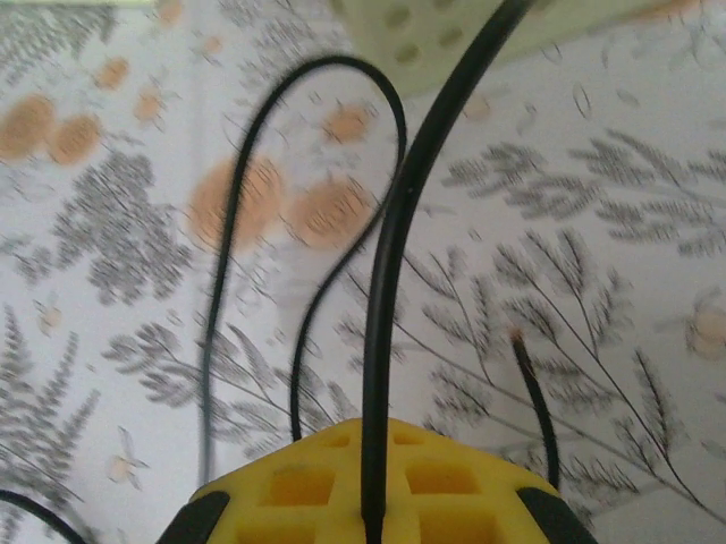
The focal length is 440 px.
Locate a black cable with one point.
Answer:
(391, 261)

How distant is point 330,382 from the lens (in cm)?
14.1

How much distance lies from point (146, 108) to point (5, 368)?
0.128 metres

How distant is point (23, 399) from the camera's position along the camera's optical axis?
0.173m

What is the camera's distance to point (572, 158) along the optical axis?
14.2 cm

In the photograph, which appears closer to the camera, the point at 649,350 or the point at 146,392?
the point at 649,350

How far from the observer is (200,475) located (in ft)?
0.470

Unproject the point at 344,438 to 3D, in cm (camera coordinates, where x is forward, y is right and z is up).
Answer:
(8.1, -0.4, -3.1)

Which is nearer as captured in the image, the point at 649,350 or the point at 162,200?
the point at 649,350

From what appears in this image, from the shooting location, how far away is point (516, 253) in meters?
0.138

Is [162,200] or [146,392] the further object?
[162,200]

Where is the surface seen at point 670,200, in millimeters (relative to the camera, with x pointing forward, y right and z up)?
(130, 90, 21)

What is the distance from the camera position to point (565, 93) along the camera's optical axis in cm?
15.0

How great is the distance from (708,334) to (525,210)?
6.0cm

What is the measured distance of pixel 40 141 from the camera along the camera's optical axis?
22.2cm

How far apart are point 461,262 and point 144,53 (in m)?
0.194

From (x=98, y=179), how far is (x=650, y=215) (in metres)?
0.220

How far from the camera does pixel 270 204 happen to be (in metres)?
0.169
